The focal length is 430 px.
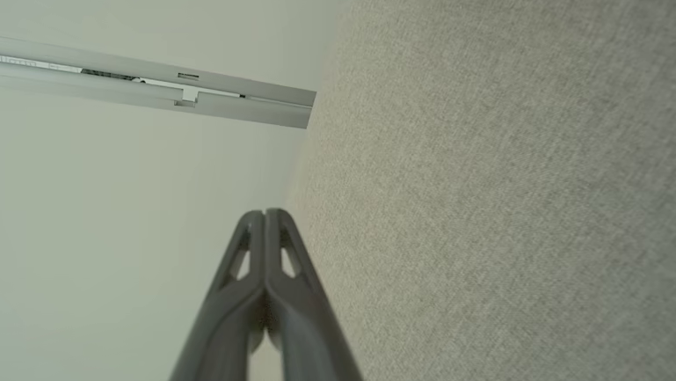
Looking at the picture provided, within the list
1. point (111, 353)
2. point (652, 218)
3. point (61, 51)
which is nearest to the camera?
point (652, 218)

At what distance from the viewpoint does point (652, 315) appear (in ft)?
0.481

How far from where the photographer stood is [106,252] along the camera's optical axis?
0.826 m

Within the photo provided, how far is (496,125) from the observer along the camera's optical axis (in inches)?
8.07

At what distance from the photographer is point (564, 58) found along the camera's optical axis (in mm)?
179

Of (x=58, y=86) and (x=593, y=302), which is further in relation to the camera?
(x=58, y=86)

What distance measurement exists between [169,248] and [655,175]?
2.813 feet

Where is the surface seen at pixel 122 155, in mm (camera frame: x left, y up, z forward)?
(388, 64, 733)

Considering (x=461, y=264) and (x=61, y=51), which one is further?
(x=61, y=51)

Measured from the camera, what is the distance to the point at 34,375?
936mm

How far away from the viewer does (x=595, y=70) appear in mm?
168

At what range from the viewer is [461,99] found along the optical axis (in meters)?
0.227

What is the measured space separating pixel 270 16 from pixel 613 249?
64.7 centimetres

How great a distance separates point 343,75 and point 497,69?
0.185 metres

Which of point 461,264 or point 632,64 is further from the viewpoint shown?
point 461,264

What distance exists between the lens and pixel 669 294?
143 mm

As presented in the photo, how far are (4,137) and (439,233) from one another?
74.7 cm

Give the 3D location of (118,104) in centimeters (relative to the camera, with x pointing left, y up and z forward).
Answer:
(37.1, 14.7, 68.4)

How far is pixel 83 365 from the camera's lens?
972 mm

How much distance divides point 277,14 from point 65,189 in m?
0.495

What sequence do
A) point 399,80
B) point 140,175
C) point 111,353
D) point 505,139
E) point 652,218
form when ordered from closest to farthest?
1. point 652,218
2. point 505,139
3. point 399,80
4. point 140,175
5. point 111,353

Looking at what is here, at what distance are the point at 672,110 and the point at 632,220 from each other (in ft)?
0.114

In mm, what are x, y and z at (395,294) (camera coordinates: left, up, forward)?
(-31, -59, 256)
